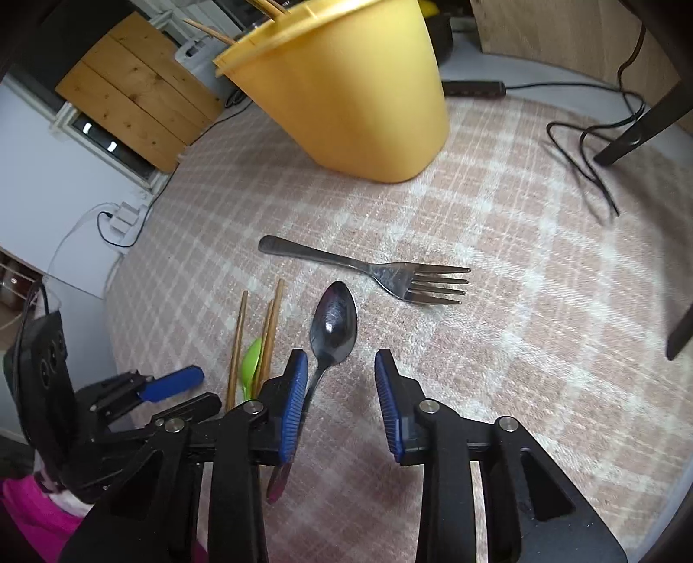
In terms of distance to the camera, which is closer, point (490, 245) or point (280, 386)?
point (280, 386)

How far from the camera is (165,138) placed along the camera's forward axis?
0.463 metres

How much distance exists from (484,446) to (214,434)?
8.3 cm

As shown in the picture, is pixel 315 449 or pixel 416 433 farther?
pixel 315 449

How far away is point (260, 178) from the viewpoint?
0.909ft

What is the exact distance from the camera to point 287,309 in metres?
0.191

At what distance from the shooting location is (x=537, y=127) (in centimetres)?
14.5

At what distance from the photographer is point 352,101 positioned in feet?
0.388

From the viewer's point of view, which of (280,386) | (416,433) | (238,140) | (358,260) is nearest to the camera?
(416,433)

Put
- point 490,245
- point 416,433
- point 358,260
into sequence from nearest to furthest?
point 416,433
point 490,245
point 358,260

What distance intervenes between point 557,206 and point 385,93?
0.416 feet

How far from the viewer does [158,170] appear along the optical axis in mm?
524

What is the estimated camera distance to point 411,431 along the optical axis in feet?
0.229

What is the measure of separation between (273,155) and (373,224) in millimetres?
186

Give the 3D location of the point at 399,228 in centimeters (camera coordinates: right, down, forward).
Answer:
(3.8, -3.9, 17.1)

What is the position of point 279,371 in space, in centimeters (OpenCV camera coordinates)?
(-4.3, 5.9, 17.5)

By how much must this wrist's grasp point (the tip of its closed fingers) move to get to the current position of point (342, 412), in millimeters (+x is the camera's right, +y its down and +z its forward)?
(-1, 37, 16)

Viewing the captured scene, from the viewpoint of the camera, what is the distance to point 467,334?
13.0 cm

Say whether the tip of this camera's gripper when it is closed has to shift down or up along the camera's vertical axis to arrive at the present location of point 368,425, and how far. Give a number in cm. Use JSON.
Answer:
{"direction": "down", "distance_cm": 4.1}

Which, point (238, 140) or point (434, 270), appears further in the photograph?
point (238, 140)

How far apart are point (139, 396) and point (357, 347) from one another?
0.175m

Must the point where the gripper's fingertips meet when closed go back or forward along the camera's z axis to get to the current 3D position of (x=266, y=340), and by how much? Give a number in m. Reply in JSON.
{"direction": "forward", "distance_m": 0.056}

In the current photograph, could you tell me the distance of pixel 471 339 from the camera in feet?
0.420

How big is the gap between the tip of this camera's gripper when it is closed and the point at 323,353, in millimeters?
28

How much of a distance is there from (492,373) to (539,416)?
37mm

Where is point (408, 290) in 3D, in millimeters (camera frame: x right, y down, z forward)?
(39, 2, 154)

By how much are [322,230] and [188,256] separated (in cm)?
20.2
